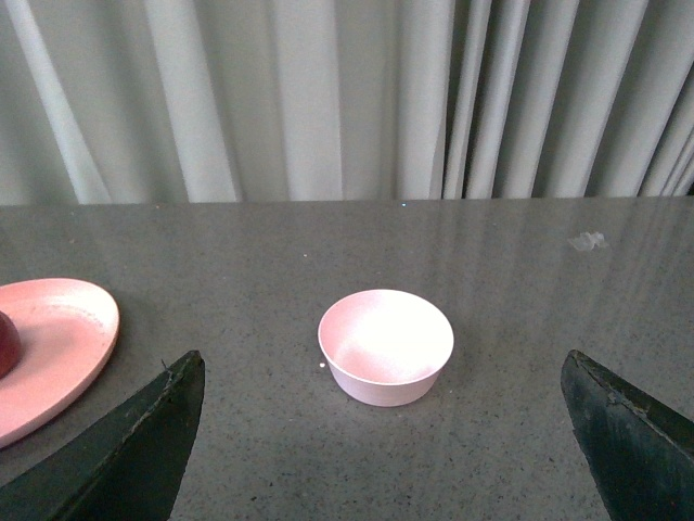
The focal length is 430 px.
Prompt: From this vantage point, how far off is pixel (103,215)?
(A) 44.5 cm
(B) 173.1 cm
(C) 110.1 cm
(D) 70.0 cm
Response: D

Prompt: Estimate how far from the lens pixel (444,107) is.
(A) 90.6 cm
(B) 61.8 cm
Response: B

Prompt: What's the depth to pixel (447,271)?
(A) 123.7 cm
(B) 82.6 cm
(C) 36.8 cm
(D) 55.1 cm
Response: D

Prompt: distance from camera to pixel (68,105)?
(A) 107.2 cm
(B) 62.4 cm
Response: B

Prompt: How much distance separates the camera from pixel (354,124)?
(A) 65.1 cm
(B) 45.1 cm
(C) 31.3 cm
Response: A

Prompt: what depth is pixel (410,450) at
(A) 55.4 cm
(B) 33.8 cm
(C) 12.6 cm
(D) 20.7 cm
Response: B

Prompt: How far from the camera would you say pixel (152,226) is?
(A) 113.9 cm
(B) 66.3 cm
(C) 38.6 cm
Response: B

